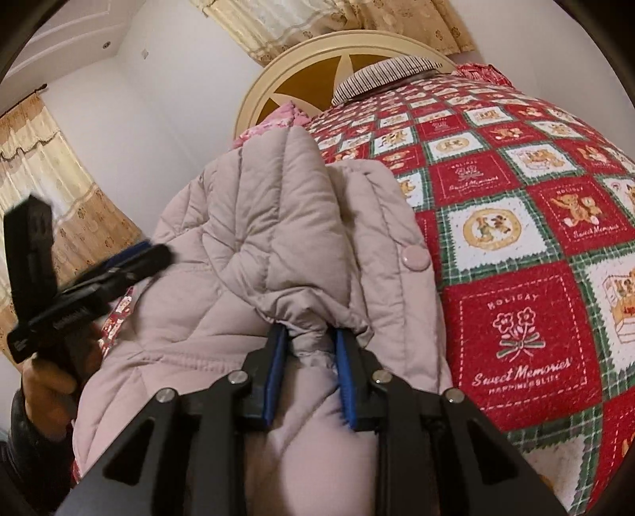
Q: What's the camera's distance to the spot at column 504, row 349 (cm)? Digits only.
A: 8.7
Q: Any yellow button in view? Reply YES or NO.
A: NO
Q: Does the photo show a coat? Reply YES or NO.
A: YES
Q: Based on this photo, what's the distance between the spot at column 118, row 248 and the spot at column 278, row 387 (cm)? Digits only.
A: 188.7
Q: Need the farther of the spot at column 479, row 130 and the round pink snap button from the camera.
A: spot at column 479, row 130
